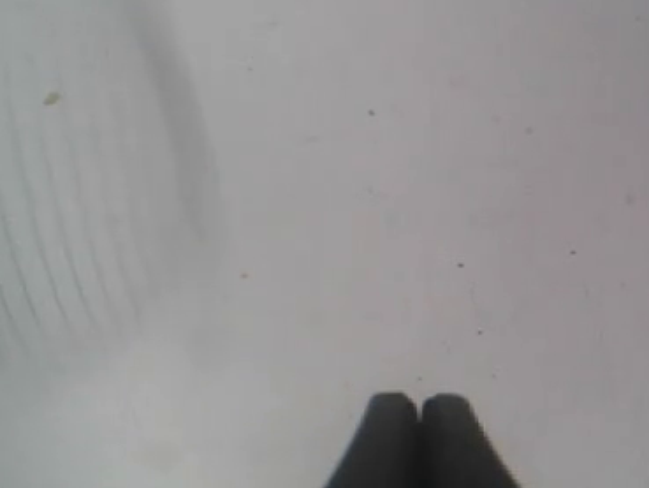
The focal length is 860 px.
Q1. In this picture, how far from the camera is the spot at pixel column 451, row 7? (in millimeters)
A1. About 182 millimeters.

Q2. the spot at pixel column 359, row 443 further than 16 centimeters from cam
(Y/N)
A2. N.

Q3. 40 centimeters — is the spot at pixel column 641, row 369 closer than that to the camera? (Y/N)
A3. Y.

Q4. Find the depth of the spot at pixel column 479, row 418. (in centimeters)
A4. About 21.9 centimeters.

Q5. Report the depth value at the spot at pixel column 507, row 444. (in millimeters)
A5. About 220 millimeters.

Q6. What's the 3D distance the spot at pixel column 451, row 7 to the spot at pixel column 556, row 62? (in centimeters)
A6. About 2.5 centimeters.

